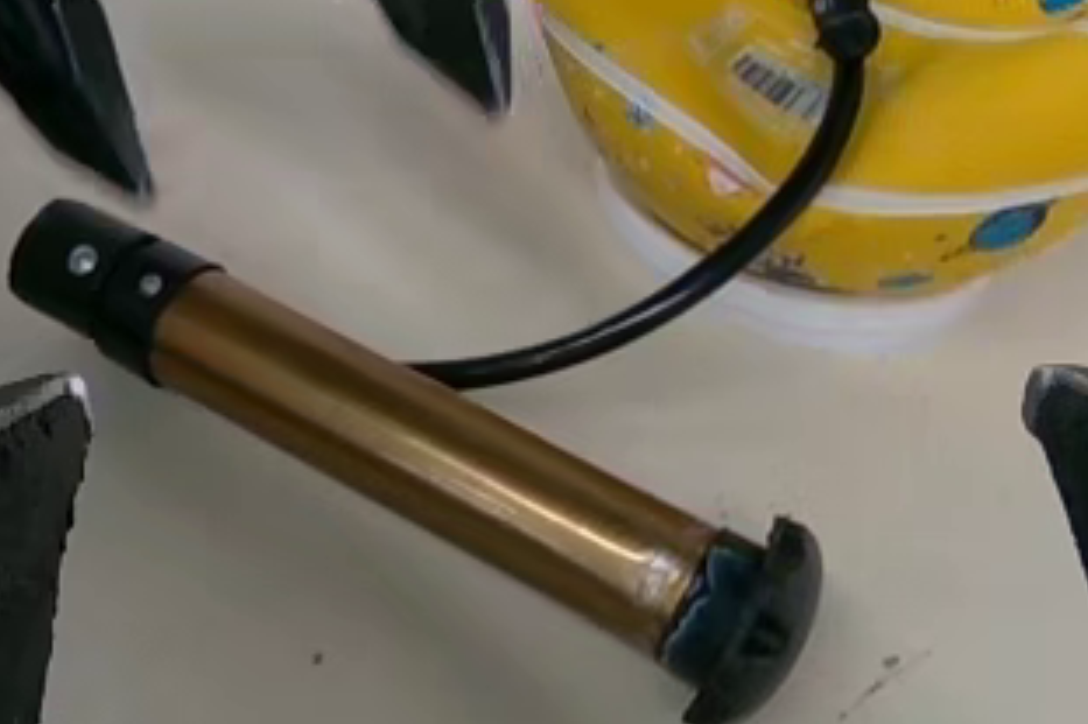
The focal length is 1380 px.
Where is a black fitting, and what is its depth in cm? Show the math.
Pixel: (92, 271)
Opposite edges: (78, 329), (131, 226)
Size in pixels = √((131 - 78)² + (329 - 226)²) = 116 px
Physical size ≈ 2.6 cm
Distance = focal length × physical size / size in pixels = 1380 × 2.6 / 116 = 30.9 cm
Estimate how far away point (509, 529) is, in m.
0.281
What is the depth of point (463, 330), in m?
0.361
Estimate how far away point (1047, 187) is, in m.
0.308
